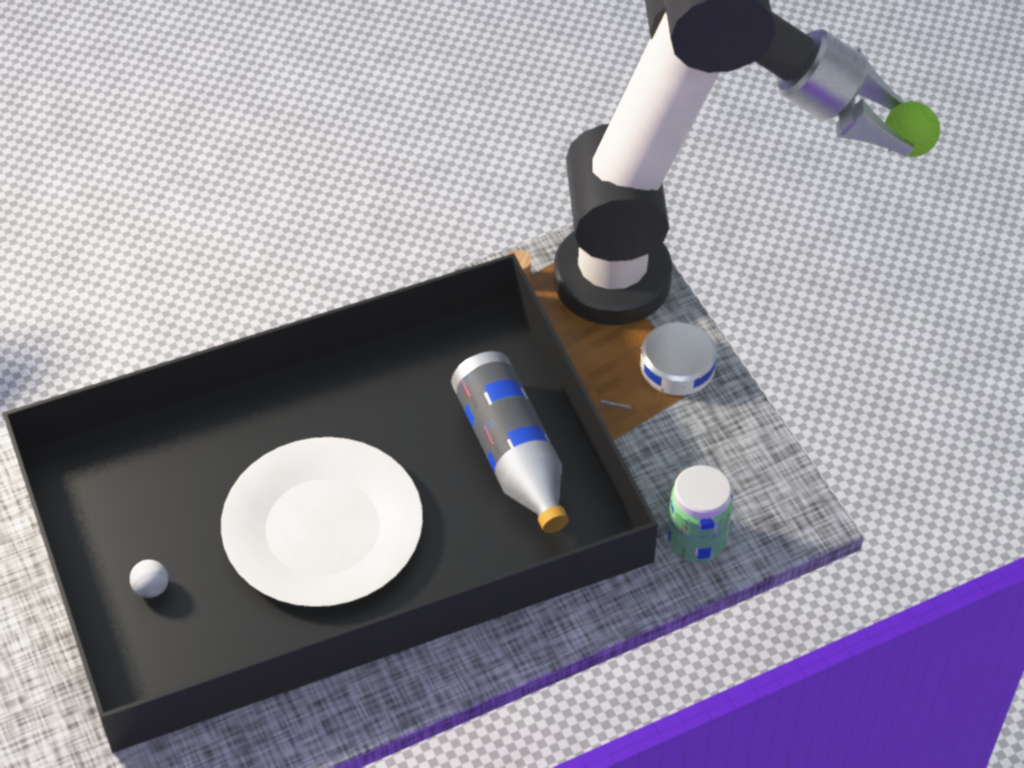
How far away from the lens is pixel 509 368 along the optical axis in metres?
2.358

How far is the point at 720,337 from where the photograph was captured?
2462 mm

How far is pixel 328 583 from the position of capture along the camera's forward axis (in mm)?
2250

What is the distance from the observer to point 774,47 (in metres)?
2.247

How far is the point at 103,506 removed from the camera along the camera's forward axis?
2.321 metres

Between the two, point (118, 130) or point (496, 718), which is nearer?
point (496, 718)

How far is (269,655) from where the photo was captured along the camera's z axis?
212.7 centimetres

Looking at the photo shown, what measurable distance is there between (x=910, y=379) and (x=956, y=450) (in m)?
0.155

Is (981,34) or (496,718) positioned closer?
(496,718)

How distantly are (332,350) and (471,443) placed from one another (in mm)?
205

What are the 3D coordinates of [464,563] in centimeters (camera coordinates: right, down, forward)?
(-5.1, 19.2, 227.5)

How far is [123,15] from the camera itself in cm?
404.6

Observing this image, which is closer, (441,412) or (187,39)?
(441,412)

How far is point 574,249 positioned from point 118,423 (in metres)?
0.564

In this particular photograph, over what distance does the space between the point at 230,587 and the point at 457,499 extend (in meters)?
0.264

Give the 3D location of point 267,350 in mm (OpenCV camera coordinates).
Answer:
(-275, -38, 2396)

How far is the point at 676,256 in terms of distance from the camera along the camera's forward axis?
3.682 m
